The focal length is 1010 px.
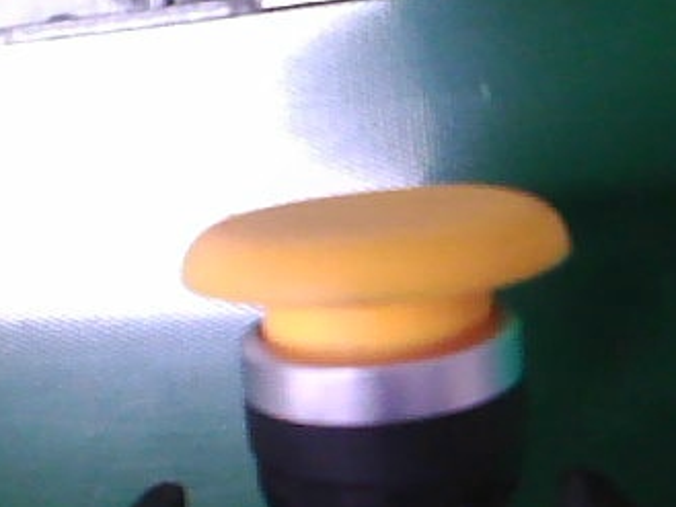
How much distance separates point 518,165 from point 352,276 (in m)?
0.082

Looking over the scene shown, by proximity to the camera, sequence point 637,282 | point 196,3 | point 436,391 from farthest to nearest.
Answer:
point 196,3, point 637,282, point 436,391

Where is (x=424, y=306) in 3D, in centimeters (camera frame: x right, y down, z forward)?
(0.8, 0.5, 9.5)

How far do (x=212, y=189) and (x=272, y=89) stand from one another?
0.79 inches

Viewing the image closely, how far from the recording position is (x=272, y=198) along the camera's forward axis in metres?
0.174

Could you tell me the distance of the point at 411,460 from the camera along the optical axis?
0.092 m

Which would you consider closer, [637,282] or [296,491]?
[296,491]

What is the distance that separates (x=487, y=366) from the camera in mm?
96

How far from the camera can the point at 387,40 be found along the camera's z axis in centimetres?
17.1

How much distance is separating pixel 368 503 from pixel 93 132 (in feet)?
0.352

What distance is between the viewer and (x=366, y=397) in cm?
9.2

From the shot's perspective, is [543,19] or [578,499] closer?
[578,499]

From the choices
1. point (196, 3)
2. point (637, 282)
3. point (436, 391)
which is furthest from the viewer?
point (196, 3)

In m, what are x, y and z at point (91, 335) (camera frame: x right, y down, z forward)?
(-0.043, 0.015, 0.180)

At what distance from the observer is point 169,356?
0.177 metres

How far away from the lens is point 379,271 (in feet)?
0.301

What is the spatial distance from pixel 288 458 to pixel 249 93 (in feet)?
0.301

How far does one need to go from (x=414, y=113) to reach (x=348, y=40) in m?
0.017

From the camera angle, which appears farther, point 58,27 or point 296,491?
point 58,27

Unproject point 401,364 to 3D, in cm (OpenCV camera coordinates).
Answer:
(0.6, 1.0, 9.2)

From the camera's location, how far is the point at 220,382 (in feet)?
0.577

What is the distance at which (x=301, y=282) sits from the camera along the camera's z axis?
93 mm

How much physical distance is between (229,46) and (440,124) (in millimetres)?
39
